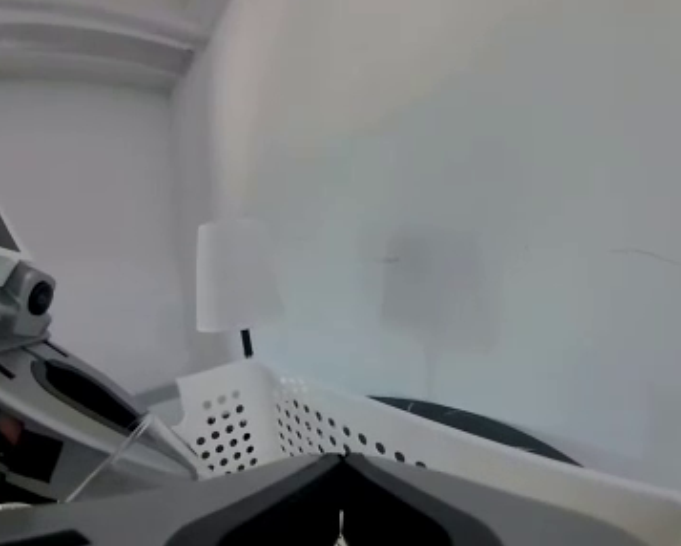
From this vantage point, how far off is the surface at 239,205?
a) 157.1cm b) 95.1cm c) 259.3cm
b

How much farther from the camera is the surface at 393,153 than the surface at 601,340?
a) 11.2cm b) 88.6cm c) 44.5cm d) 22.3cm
d

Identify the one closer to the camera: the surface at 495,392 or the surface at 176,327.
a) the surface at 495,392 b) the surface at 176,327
a

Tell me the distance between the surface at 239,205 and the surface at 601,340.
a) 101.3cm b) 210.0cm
a

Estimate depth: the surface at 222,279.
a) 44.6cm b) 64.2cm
a

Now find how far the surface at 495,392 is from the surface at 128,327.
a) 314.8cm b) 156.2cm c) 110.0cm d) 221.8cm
b

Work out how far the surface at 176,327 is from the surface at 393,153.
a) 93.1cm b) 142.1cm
b

